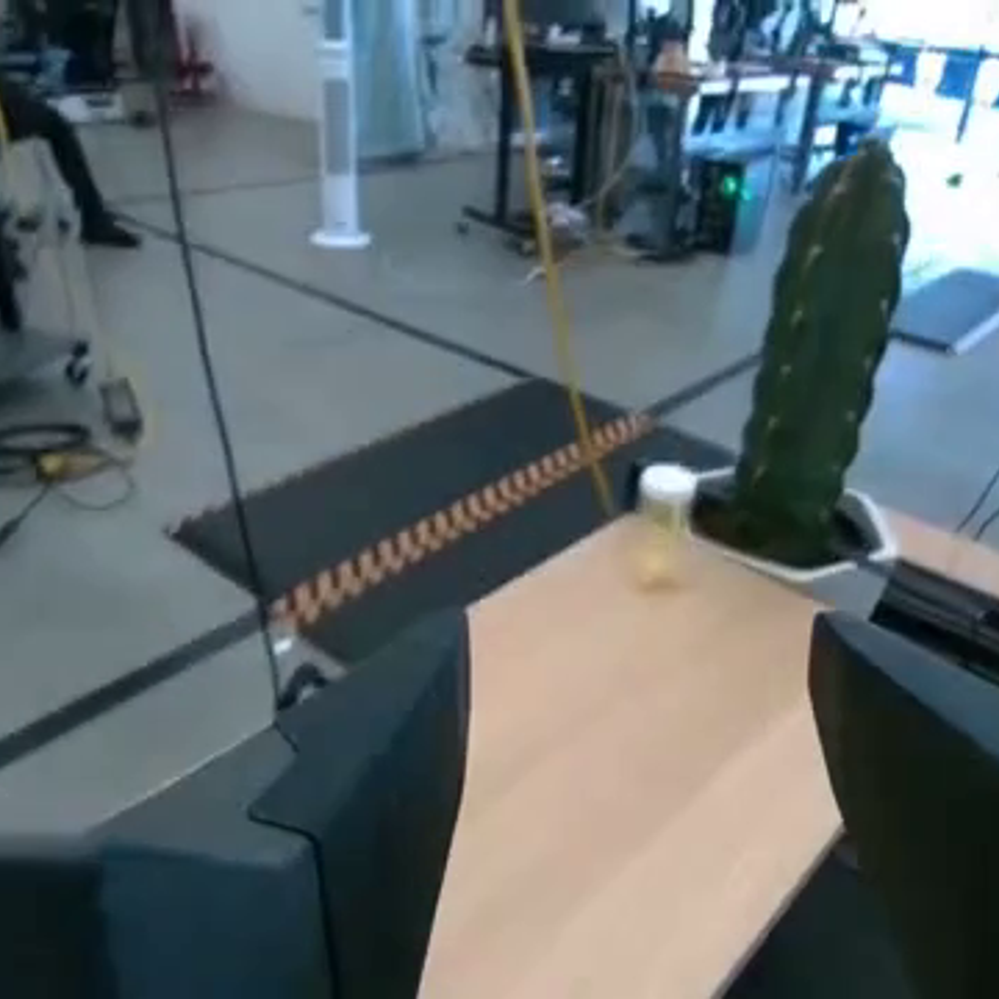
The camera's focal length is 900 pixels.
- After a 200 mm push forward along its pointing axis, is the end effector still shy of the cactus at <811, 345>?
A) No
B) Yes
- B
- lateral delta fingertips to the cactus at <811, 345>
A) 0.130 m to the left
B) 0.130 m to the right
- B
